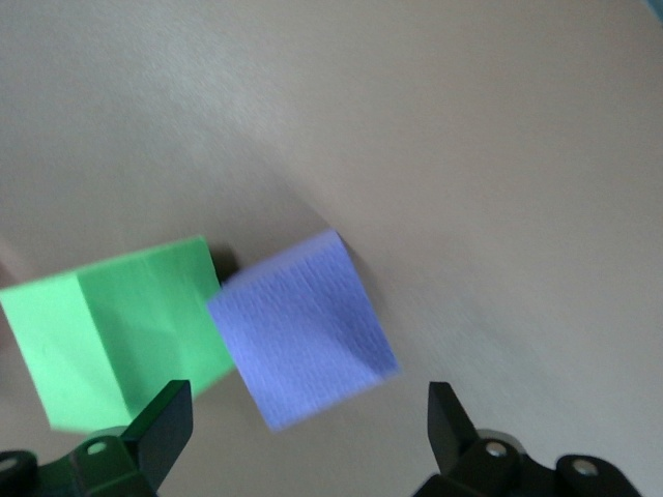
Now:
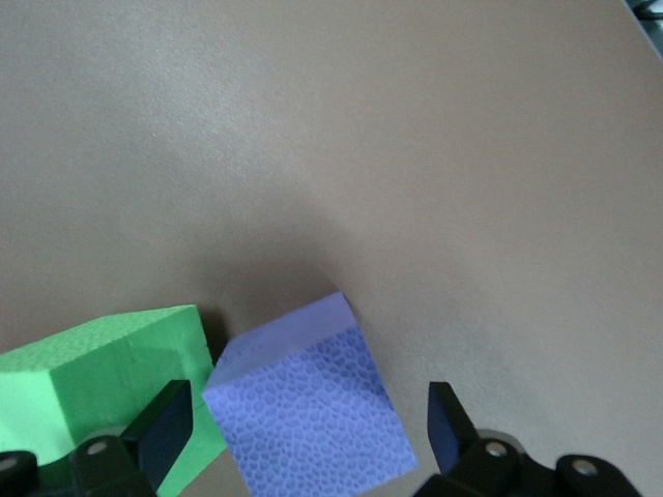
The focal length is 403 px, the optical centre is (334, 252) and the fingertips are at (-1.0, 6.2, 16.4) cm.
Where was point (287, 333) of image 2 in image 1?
[283, 258]
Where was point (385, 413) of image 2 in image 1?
[371, 325]
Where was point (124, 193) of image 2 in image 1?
[134, 141]
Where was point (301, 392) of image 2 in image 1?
[292, 303]
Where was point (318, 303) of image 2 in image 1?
[314, 237]
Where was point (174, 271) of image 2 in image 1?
[181, 213]
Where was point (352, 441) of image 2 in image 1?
[341, 349]
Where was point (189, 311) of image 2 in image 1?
[198, 242]
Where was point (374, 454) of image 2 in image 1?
[361, 361]
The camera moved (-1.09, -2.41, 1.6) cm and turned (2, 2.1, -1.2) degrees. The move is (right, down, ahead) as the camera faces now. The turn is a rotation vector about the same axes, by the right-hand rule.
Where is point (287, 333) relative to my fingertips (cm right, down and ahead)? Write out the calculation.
Match in image 1: (283, 258)
Lens distortion: small
Corrected for the turn = (283, 258) rotated by (-2, -2.1, 1.2) degrees = (268, 271)
Disparity in y = 271 - 333 = -62 px
Pixels from centre = 271 - 252 = 19 px
Depth = (focal length · move down - pixels from centre · move ahead) / disparity = (403 · (-2.41) - 19 · 1.6) / (-62) = (-971.23 - 30.4) / (-62) = -1001.63 / (-62) = 16.2 cm
Right of the camera = (x - centre x) · depth / focal length = (287 - 334) · 16.2 / 403 = -1.9 cm
Down from the camera = (y - centre y) · depth / focal length = (333 - 252) · 16.2 / 403 = 3.3 cm
From the fingertips = (right, down, depth) - fingertips = (-1.9, 3.3, 16.2) - (-1.0, 6.2, 16.4) = (-0.9, -2.9, -0.2) cm
Between the fingers? no
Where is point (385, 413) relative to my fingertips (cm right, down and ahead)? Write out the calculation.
Match in image 1: (371, 325)
Lens distortion: small
Corrected for the turn = (371, 325) rotated by (-2, -2.1, 1.2) degrees = (355, 340)
Disparity in y = 340 - 413 = -73 px
Pixels from centre = 340 - 252 = 88 px
Depth = (focal length · move down - pixels from centre · move ahead) / disparity = (403 · (-2.41) - 88 · 1.6) / (-73) = (-971.23 - 140.8) / (-73) = -1112.03 / (-73) = 15.2 cm
Right of the camera = (x - centre x) · depth / focal length = (385 - 334) · 15.2 / 403 = 1.9 cm
Down from the camera = (y - centre y) · depth / focal length = (413 - 252) · 15.2 / 403 = 6.1 cm
From the fingertips = (right, down, depth) - fingertips = (1.9, 6.1, 15.2) - (-1.0, 6.2, 16.4) = (2.9, -0.1, -1.2) cm
Between the fingers? maybe
